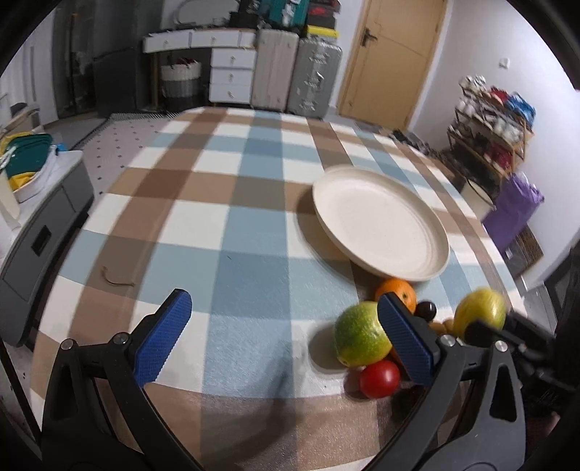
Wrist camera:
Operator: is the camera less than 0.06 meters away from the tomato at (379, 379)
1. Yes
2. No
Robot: 2
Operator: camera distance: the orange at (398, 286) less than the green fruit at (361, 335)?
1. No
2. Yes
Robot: 1
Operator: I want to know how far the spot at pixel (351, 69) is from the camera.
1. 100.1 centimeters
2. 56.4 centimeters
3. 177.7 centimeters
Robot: 3
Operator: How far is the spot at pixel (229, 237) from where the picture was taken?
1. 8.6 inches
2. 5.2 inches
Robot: 1
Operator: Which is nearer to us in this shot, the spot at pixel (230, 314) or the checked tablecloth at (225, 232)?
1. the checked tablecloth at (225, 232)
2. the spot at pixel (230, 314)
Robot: 2
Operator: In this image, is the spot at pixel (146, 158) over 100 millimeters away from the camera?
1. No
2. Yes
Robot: 2
